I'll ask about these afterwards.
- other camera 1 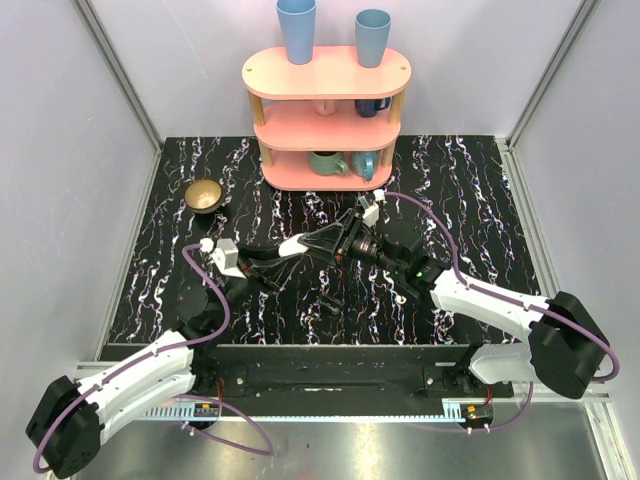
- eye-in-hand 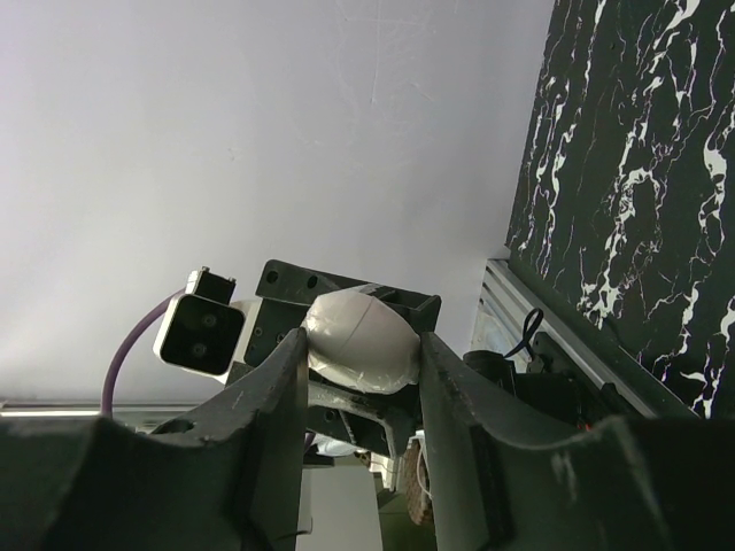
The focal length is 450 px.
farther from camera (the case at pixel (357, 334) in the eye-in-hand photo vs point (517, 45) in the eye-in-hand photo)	point (517, 45) in the eye-in-hand photo
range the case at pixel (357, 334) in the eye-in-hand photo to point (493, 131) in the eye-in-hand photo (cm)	59.2
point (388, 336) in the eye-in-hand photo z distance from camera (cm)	13.9
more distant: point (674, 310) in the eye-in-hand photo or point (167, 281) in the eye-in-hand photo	point (167, 281) in the eye-in-hand photo
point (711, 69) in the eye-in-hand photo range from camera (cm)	32.8
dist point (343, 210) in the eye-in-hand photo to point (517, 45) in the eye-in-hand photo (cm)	32.9
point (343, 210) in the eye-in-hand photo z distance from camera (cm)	68.3
